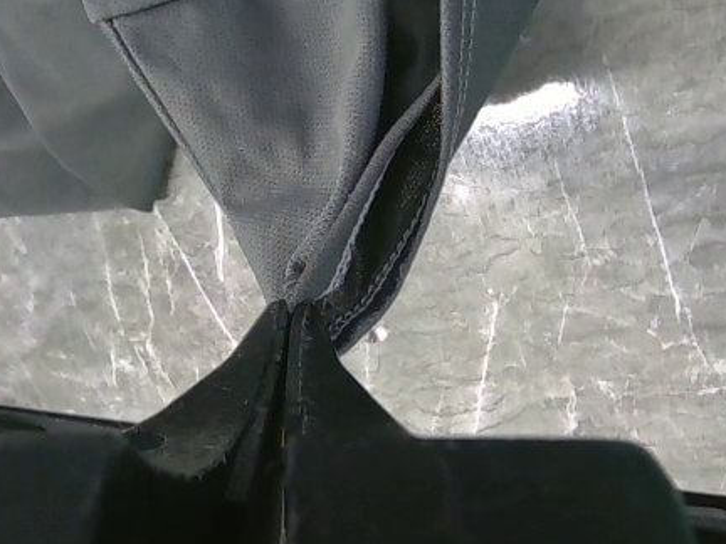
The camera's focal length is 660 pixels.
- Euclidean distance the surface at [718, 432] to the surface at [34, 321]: 15.2 in
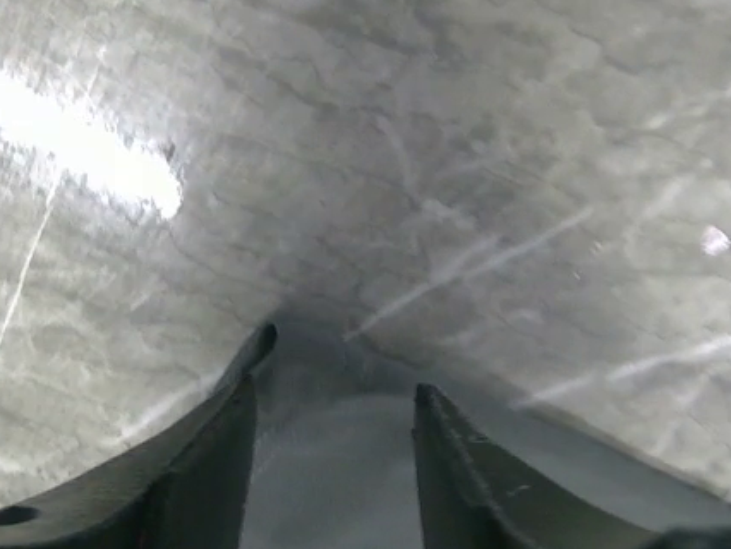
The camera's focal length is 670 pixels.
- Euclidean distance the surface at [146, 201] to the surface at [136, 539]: 3.5 in
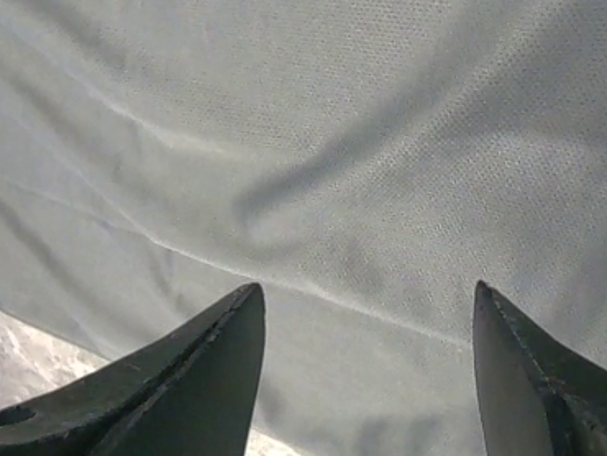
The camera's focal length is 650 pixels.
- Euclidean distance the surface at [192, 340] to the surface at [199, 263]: 6.7 in
